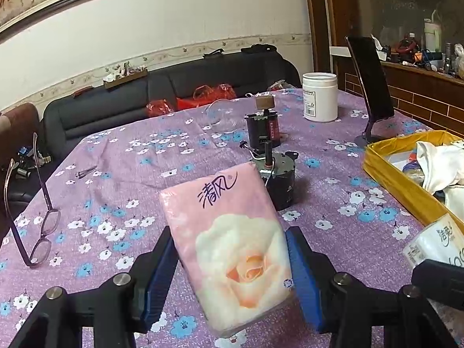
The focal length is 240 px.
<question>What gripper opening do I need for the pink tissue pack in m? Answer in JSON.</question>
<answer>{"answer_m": 0.049}</answer>
